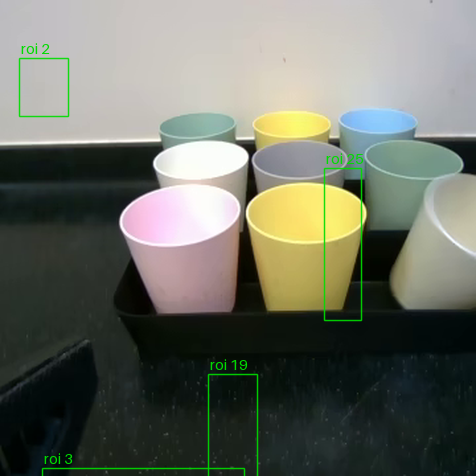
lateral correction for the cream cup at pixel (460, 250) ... right
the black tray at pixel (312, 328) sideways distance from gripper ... 1.3 centimeters right
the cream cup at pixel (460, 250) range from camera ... 24.4 centimeters
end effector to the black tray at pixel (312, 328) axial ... 15.0 centimeters
